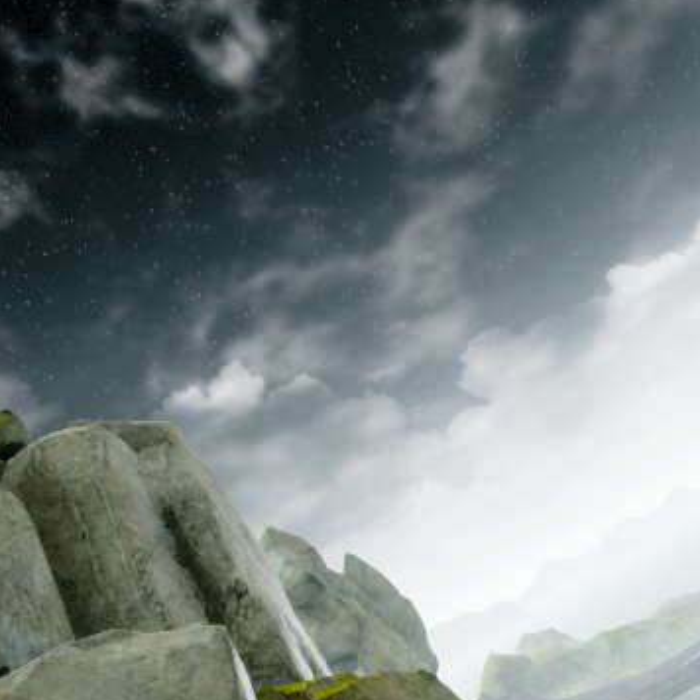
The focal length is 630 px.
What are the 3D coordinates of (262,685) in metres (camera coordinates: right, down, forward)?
(-1.62, 6.63, 12.93)

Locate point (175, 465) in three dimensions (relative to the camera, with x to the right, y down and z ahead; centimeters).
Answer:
(-430, 292, 1680)

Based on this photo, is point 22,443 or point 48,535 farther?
point 22,443

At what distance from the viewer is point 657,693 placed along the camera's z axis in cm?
5161

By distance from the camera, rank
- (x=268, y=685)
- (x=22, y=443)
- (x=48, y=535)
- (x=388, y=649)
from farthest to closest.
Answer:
(x=388, y=649)
(x=22, y=443)
(x=268, y=685)
(x=48, y=535)

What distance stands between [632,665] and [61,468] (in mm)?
75640

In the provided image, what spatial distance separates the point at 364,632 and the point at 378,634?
185 centimetres

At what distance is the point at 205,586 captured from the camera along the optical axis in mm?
14006

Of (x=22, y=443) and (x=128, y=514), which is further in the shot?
(x=22, y=443)

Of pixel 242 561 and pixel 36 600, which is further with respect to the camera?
pixel 242 561

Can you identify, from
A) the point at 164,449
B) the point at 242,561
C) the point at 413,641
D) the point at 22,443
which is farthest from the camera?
the point at 413,641

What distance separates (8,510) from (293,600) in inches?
2170

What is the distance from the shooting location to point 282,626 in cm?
1467

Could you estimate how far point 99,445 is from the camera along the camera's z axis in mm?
13479

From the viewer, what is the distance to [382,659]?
56.1 m

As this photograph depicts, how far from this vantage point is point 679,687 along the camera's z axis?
50506mm

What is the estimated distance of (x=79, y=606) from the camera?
1152 cm

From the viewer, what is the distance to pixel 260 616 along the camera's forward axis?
47.2 feet

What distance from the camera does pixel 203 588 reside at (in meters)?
14.0

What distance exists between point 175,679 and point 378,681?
18.2ft

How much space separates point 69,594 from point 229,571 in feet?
11.6

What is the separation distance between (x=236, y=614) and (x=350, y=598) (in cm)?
5278

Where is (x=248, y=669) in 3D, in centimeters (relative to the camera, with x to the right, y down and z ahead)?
(-191, 639, 1310)
